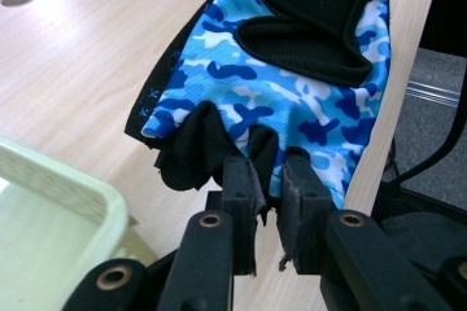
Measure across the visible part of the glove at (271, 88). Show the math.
Physical span ≈ 7.8 cm
Edges: (171, 72), (380, 107)
Span in the image = √((380 − 171)² + (107 − 72)²) = 212 px
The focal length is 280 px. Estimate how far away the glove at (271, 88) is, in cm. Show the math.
Depth = focal length × physical span / span in the image = 280 × 7.8 / 212 = 10.3 cm
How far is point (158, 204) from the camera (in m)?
0.209
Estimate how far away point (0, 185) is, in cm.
22.1
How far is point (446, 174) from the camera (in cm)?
104.5
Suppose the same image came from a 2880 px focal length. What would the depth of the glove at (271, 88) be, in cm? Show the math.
Depth = focal length × physical span / span in the image = 2880 × 7.8 / 212 = 106.0 cm
